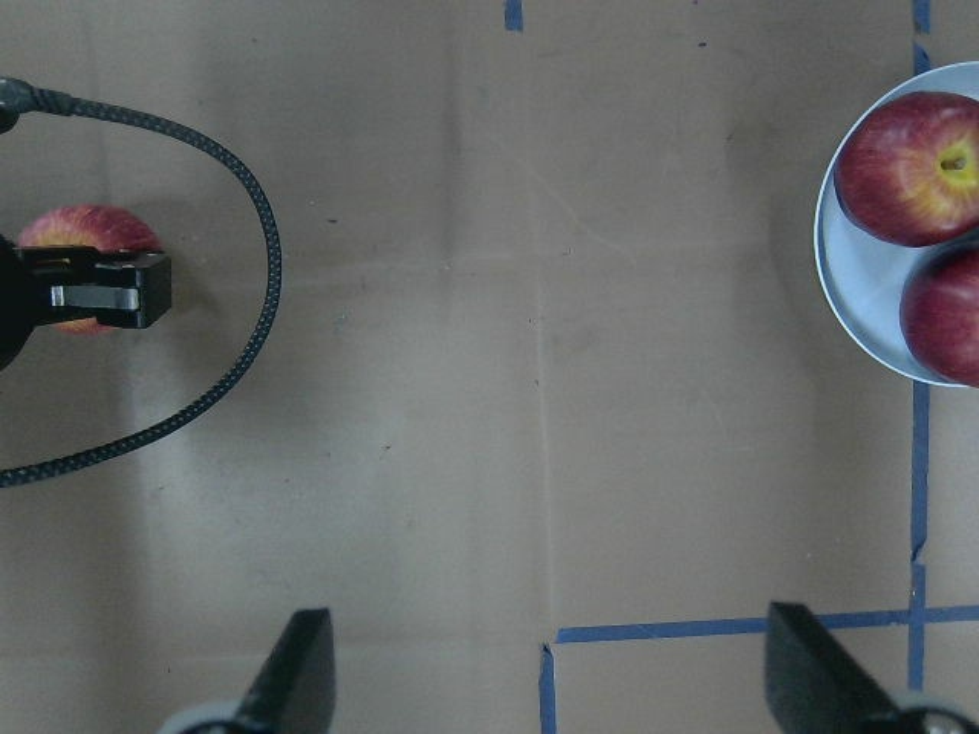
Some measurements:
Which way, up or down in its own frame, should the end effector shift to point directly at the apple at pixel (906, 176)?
Move up.
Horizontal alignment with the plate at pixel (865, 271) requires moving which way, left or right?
Hmm, right.
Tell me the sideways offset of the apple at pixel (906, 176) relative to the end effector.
19.2 cm right or so.
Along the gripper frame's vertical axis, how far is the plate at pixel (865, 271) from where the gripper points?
The gripper should go 8.5 cm up.
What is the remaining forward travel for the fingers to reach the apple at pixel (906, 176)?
20.7 cm or so.
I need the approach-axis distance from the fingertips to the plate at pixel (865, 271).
Approx. 26.8 cm.
